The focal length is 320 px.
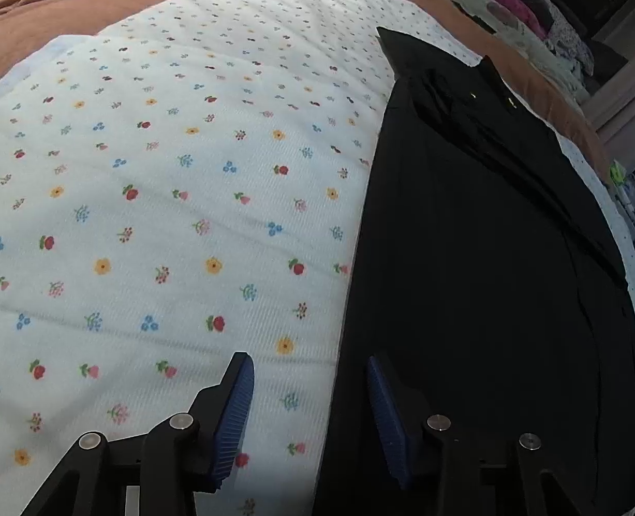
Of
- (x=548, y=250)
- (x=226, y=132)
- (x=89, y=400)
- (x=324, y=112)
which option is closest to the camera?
(x=89, y=400)

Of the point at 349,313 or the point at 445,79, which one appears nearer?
the point at 349,313

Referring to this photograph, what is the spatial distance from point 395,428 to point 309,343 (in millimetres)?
64

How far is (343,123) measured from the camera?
0.223m

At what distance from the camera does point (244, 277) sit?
0.137m

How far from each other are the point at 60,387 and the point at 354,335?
4.91 inches

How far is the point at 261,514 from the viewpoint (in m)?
0.091

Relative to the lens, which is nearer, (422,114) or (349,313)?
(349,313)

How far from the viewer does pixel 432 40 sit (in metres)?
0.509

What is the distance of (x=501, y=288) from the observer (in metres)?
0.192

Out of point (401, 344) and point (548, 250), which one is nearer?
point (401, 344)

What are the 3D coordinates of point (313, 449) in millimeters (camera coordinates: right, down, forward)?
(-1, 79, 115)

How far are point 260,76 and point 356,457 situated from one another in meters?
0.260

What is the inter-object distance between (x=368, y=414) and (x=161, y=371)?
0.085 meters

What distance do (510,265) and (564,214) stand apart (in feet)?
0.712

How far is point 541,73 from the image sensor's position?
2.045 ft

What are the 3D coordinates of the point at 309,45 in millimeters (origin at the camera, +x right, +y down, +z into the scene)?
(-6, -232, 291)

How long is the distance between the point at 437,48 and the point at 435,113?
290 mm

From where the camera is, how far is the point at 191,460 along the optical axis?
0.209 feet

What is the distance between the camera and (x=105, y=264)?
11.2 centimetres

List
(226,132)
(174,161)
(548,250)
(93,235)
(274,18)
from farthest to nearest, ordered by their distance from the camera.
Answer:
(274,18) > (548,250) > (226,132) > (174,161) > (93,235)

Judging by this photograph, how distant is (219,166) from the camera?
15.8 centimetres

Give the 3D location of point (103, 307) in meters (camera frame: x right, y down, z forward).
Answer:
(-0.084, 0.018, 0.104)
